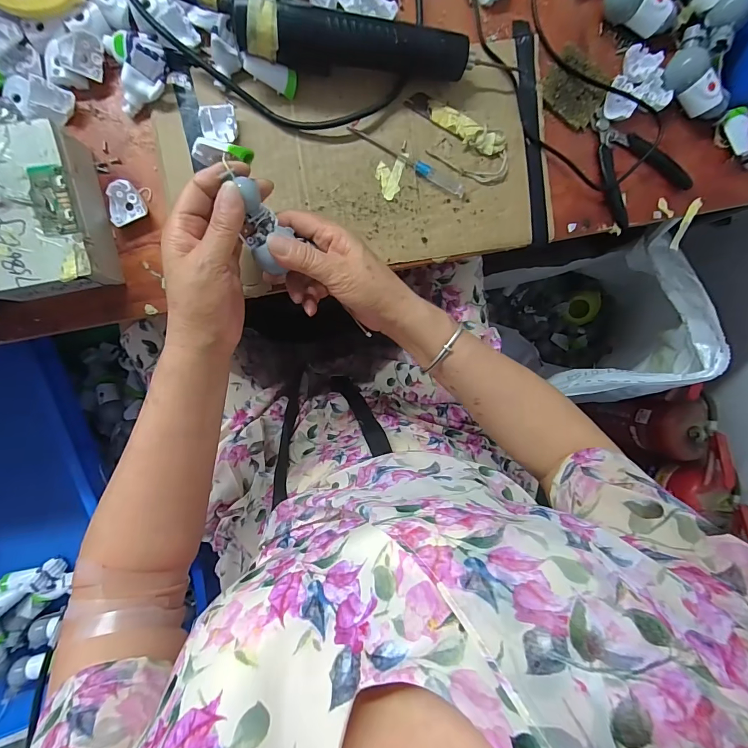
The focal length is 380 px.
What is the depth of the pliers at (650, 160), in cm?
38.4
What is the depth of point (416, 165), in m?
0.357
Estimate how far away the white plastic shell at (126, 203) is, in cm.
34.0
